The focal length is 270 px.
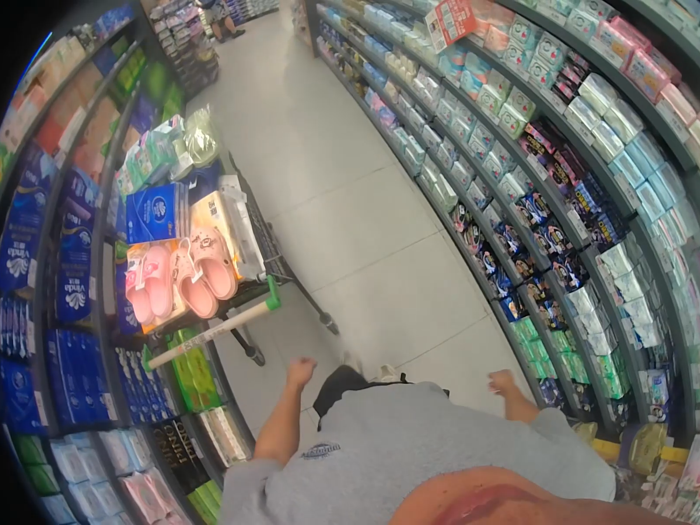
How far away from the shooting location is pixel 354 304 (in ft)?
5.117

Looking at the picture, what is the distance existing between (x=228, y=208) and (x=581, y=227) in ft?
3.565

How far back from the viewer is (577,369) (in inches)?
30.93

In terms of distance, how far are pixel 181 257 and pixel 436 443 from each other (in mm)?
707

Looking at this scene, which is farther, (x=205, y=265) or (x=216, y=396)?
(x=216, y=396)

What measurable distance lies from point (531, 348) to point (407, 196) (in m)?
1.157

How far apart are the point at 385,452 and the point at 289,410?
288 mm

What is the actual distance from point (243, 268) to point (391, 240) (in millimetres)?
1097

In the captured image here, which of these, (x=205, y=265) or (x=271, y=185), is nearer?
(x=205, y=265)

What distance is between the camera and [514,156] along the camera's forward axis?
78.7 centimetres

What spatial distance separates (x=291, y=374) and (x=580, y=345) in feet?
3.480

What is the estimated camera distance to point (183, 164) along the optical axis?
0.691 m

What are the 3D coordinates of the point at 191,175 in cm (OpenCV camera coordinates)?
(-51.6, -27.8, 72.7)

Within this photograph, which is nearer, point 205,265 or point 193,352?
point 205,265

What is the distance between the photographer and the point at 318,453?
24.7 centimetres

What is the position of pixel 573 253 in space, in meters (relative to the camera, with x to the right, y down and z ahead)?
(0.819, -0.047, 0.748)

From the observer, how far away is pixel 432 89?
1.049 metres

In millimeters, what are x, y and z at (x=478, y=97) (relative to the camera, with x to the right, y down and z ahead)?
(461, -640, 800)

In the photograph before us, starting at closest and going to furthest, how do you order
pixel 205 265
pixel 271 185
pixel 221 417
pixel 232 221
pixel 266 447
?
pixel 266 447 → pixel 205 265 → pixel 232 221 → pixel 221 417 → pixel 271 185

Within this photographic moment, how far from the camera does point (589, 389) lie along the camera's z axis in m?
0.751

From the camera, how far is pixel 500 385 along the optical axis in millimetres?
573

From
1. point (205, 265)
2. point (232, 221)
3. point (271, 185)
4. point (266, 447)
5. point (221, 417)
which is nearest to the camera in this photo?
point (266, 447)

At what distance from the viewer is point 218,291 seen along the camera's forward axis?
2.045 feet
